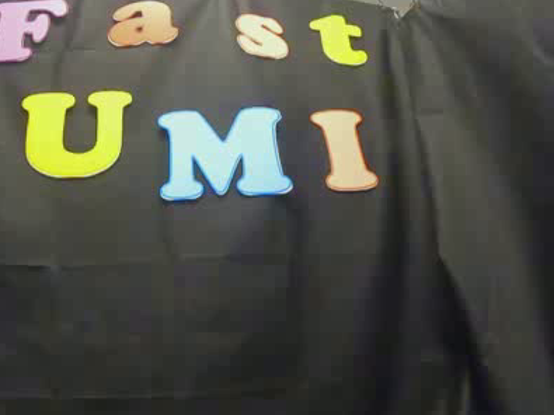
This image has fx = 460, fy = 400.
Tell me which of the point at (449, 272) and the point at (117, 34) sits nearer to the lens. The point at (449, 272).
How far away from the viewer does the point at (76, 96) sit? About 131cm.
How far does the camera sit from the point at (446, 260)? About 127cm.
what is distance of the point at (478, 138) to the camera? About 125cm.
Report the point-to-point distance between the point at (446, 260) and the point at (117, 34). About 136cm.
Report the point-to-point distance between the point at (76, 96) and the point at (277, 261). About 85cm.
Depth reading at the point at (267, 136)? About 143cm.
